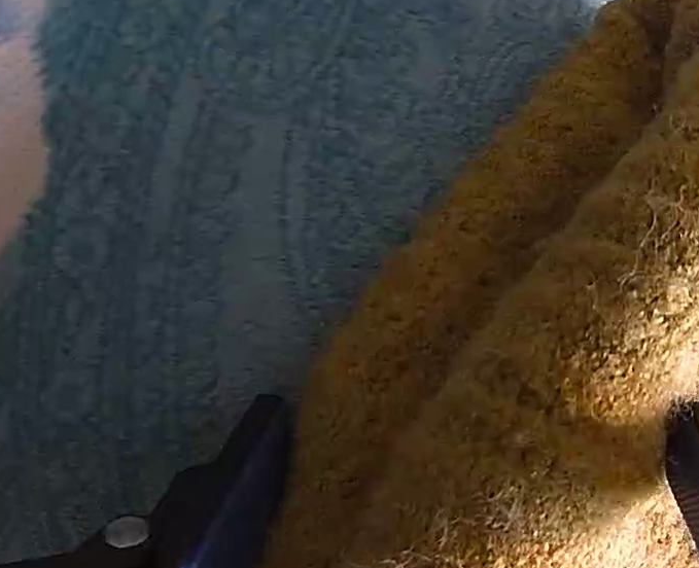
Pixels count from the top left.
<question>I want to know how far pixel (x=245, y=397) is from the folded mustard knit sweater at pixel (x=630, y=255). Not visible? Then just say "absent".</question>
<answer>7.7 cm</answer>
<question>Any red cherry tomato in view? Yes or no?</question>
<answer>no</answer>
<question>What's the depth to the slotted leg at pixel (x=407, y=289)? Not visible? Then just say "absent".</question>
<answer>absent</answer>
